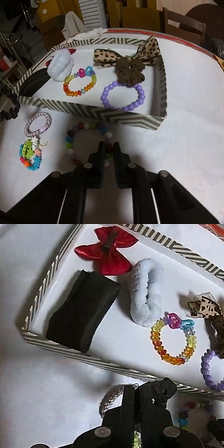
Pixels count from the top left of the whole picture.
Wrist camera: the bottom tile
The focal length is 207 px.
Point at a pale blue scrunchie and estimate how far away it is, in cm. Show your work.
Pixel: (146, 290)
Opposite edges: (129, 292), (160, 293)
Size in the image = √((160 − 129)² + (293 − 292)²) = 31 px
Real size ≈ 3.8 cm
Distance = focal length × real size / size in the image = 207 × 3.8 / 31 = 25.4 cm
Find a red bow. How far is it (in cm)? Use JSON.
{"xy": [108, 250], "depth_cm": 26.4}
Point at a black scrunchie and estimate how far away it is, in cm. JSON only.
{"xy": [165, 386], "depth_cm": 13.6}
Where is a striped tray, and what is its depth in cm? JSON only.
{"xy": [56, 347], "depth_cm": 19.2}
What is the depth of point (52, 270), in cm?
21.0
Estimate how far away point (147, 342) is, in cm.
26.7
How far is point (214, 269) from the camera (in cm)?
34.4
